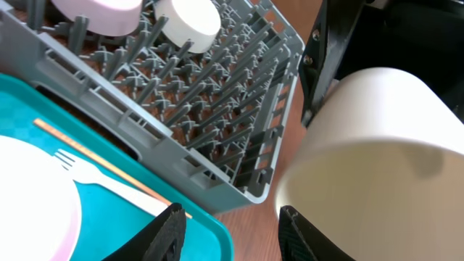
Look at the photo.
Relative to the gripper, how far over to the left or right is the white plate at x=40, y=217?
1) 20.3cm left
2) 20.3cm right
1
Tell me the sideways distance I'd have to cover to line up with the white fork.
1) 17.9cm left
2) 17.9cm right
1
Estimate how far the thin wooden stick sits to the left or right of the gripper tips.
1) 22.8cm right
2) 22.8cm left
2
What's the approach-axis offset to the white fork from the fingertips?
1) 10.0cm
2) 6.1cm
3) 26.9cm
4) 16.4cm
4
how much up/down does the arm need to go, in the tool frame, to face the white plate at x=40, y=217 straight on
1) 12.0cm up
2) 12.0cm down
2
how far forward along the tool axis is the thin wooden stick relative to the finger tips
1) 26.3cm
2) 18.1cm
2
